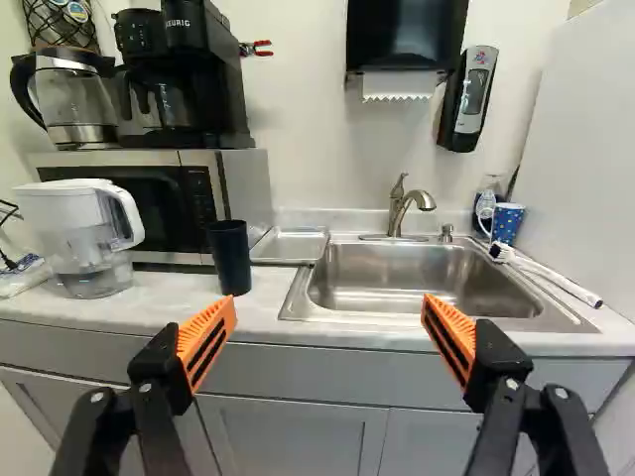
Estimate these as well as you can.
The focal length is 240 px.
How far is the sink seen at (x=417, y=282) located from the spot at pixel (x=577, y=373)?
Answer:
About 48.4 cm
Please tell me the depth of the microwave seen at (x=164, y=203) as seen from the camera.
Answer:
About 59.2 cm
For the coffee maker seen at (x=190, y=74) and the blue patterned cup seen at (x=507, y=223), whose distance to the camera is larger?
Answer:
The blue patterned cup
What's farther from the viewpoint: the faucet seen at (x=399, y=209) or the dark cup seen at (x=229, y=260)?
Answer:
The faucet
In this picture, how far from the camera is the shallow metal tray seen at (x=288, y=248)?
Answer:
About 81.1 cm
